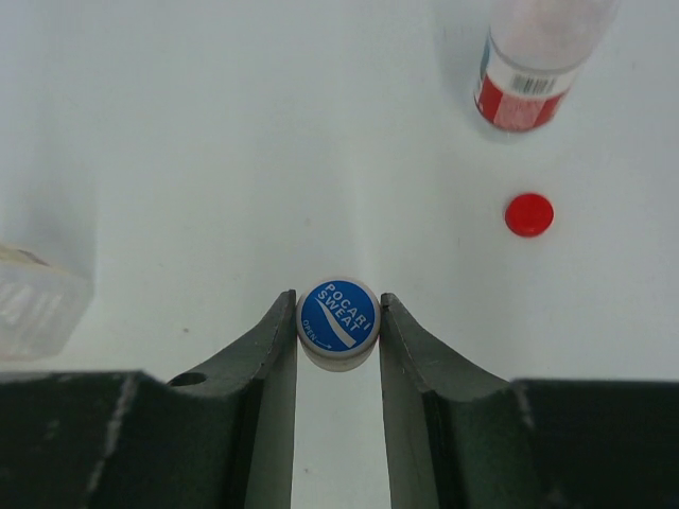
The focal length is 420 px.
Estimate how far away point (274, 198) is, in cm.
34.5
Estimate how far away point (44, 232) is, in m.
0.381
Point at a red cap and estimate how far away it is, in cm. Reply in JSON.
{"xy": [528, 214], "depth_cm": 29.6}
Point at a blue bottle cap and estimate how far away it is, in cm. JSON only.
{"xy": [337, 312], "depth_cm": 13.3}
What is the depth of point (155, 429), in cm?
4.3
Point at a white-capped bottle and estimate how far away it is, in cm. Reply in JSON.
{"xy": [541, 41], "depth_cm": 22.0}
